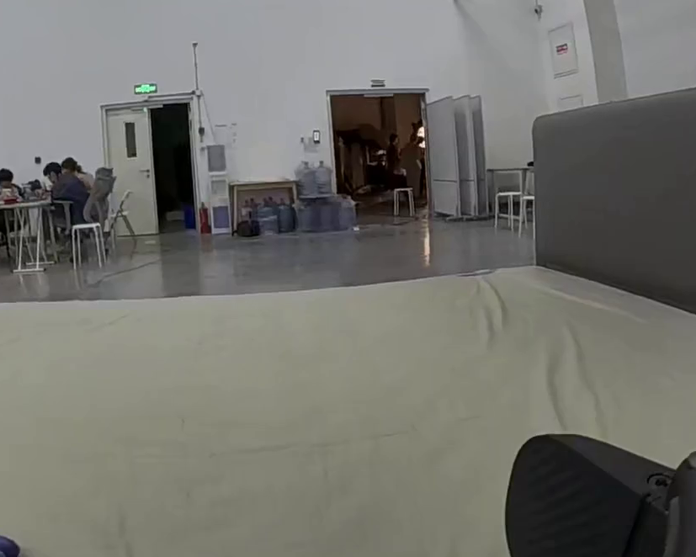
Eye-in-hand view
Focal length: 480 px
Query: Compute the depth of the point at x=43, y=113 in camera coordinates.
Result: approx. 589 cm
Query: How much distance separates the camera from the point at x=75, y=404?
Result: approx. 71 cm
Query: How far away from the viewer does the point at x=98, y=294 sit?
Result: approx. 342 cm
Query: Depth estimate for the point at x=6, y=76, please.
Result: approx. 557 cm
